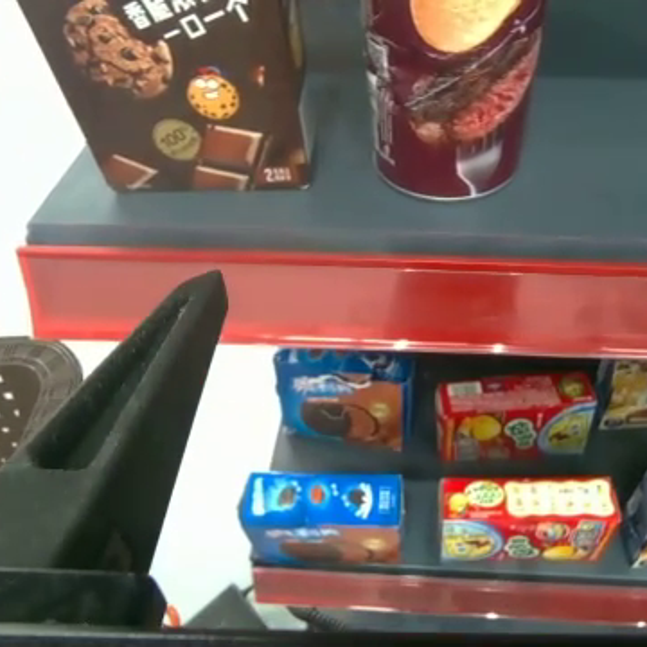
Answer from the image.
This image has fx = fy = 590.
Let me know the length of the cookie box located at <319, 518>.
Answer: Around 5 inches.
